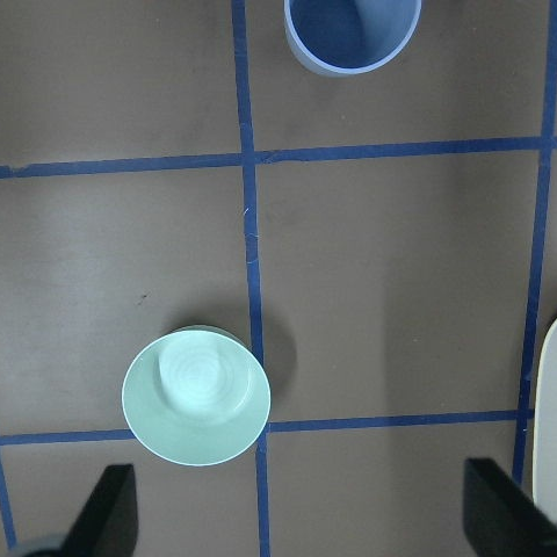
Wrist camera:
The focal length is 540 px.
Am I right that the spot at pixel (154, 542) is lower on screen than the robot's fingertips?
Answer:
yes
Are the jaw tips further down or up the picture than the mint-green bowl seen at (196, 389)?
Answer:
down
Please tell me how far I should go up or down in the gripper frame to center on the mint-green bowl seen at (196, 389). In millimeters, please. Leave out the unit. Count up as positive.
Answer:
-74
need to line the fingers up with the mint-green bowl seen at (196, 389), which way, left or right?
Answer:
left
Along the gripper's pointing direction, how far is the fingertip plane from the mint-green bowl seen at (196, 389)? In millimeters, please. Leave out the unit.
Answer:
308
